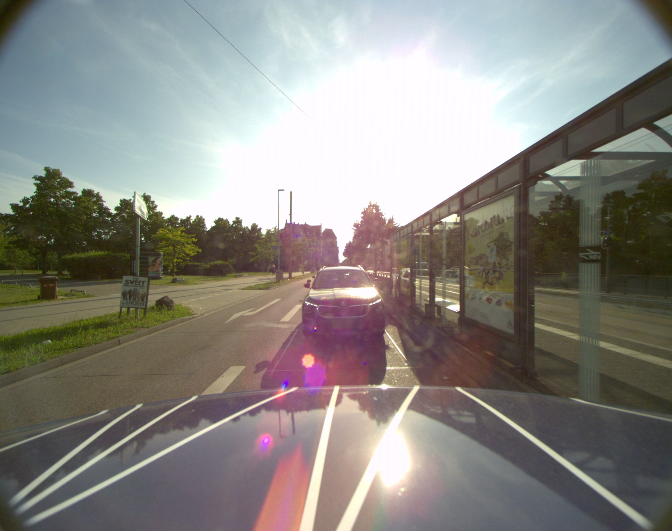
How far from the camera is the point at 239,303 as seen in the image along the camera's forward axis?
1106 cm

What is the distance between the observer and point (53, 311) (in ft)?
26.2

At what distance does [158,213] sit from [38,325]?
4116 centimetres

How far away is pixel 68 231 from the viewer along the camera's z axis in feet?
106

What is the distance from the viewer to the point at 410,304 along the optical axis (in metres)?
6.83

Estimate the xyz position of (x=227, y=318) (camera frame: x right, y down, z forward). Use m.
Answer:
(-3.72, 1.69, 8.01)

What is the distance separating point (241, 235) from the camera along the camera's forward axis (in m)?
56.3

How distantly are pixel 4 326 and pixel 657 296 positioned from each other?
2296cm

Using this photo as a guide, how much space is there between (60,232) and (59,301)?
98.0 feet

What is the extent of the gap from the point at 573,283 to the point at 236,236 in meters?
58.0

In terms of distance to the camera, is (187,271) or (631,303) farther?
(187,271)

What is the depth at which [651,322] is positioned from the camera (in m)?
7.31

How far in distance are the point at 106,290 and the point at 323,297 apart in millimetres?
17282

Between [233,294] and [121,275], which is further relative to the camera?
[121,275]

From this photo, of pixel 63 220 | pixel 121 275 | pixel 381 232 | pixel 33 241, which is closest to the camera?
pixel 381 232

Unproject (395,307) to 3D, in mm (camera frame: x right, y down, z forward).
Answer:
(2029, 1366, 8207)

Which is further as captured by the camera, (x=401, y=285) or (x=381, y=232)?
(x=381, y=232)

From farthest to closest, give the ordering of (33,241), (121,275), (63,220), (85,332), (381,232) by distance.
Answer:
(33,241) > (63,220) > (121,275) > (381,232) > (85,332)

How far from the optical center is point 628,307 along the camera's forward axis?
29.6 ft

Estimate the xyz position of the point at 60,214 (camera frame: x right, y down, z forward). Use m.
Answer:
(-34.81, -6.71, 29.61)

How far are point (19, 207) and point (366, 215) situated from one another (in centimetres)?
4199

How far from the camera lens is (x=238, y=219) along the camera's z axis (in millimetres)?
57356

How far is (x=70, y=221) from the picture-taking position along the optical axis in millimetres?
29816
